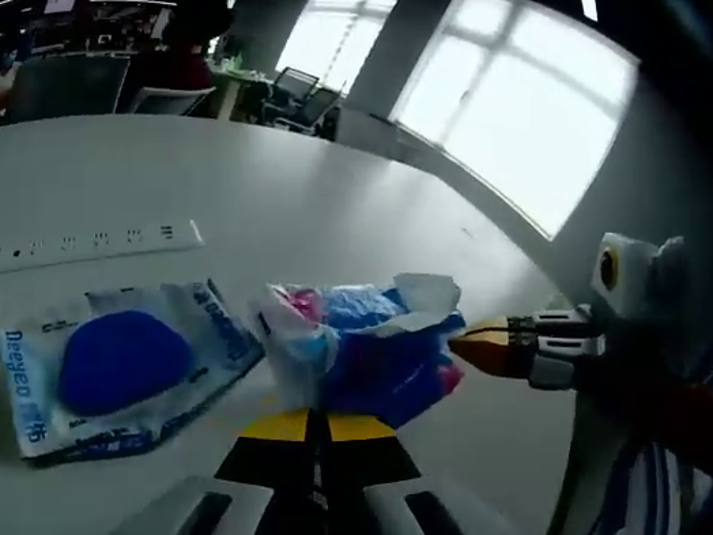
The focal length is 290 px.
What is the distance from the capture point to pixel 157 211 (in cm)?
30.0

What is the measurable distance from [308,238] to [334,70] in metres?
3.24

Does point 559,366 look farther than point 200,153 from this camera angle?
No

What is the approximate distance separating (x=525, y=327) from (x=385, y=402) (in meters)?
0.13

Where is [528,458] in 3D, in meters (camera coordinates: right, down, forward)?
(0.229, 0.240, 0.261)

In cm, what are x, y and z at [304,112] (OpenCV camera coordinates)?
(-43.1, -135.7, 223.3)

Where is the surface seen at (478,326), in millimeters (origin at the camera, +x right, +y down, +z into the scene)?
(91, 43, 198)

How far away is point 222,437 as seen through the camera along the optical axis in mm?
165

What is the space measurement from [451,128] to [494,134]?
39.9 centimetres

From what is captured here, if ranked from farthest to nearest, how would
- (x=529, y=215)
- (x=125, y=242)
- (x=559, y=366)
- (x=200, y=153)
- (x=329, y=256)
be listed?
1. (x=529, y=215)
2. (x=200, y=153)
3. (x=329, y=256)
4. (x=125, y=242)
5. (x=559, y=366)

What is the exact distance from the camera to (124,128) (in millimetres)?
426

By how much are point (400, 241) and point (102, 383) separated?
47.0cm

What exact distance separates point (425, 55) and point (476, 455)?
9.279 ft

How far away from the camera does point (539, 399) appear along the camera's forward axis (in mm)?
356

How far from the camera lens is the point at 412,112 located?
7.667ft

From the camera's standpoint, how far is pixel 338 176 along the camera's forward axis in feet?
2.02

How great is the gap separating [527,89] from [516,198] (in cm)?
84.1

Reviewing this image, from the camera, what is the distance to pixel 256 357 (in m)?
0.22

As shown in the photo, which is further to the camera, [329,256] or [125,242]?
[329,256]

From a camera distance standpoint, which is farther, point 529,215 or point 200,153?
point 529,215

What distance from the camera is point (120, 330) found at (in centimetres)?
16.9

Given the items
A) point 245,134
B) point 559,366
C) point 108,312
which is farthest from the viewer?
point 245,134

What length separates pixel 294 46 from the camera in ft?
9.71
